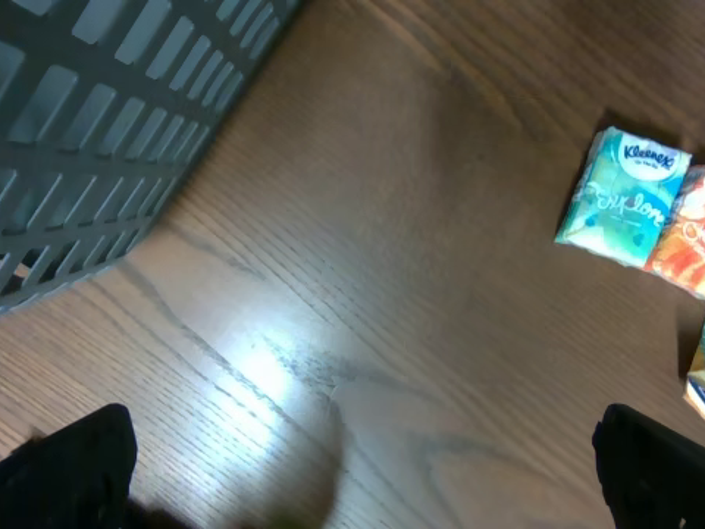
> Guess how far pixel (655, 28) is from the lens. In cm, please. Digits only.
29.7
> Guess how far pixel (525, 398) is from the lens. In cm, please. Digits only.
33.0
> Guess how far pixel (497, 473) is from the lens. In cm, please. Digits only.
33.7
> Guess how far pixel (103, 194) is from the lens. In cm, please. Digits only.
22.4
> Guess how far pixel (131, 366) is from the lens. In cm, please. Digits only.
34.3
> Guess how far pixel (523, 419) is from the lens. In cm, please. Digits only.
33.1
